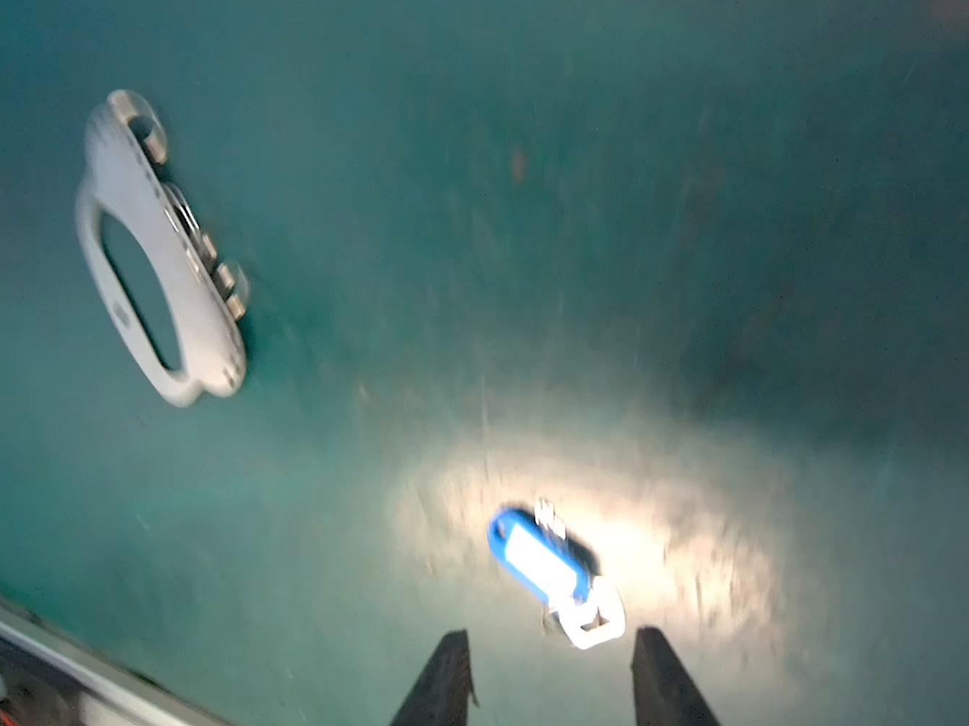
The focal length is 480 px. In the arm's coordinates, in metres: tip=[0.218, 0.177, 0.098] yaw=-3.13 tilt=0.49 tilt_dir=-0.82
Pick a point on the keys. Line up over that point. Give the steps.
Keys: pixel (542, 561)
Going straight down, the gripper lands at: (622, 495)
Offset right in the image ≈ -0.030 m
Offset up in the image ≈ -0.027 m
Image right, in the arm's axes = (cos(yaw), sin(yaw)) = (cos(-3.13), sin(-3.13)) = (-1.000, -0.012)
Image up, in the arm's axes = (-sin(yaw), cos(yaw)) = (0.012, -1.000)
Move = offset right * image right + offset up * image up = -0.030 * (-1.000, -0.012) + (-0.027) * (0.012, -1.000) = (0.030, 0.027) m
Target = tip + move = (0.218, 0.177) + (0.030, 0.027) = (0.248, 0.204) m
Length of the move = sqrt(0.030^2 + 0.027^2) = 0.040 m
Lined up before moving (within 0.02 m)? 0.040 >= 0.02, so no
